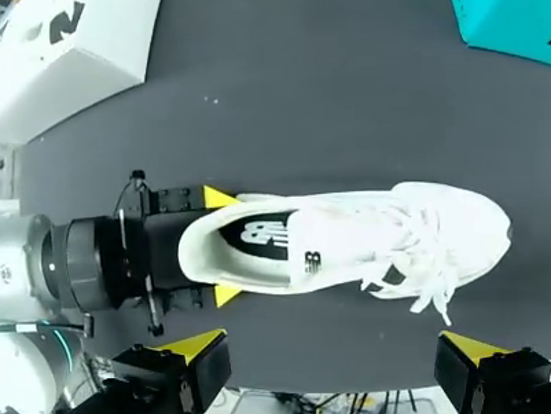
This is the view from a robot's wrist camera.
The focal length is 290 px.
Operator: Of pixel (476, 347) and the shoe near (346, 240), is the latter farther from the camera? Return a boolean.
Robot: true
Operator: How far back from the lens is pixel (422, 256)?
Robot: It's about 19.6 cm away.
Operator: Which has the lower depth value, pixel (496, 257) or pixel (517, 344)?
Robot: Pixel (496, 257) is in front.
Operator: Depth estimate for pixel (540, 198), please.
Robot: About 22.8 cm.
